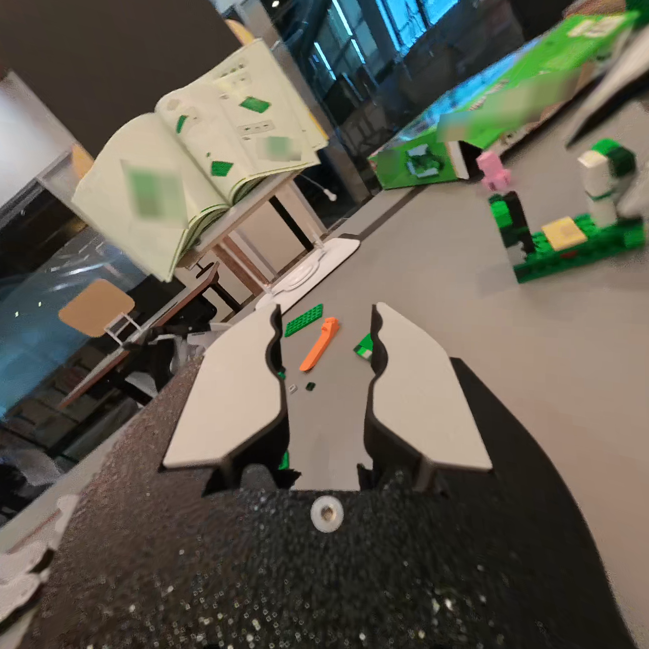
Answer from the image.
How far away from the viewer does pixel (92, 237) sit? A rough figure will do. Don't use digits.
Eleven feet

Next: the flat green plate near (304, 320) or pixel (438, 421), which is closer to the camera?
Pixel (438, 421)

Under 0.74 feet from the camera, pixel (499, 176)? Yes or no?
No

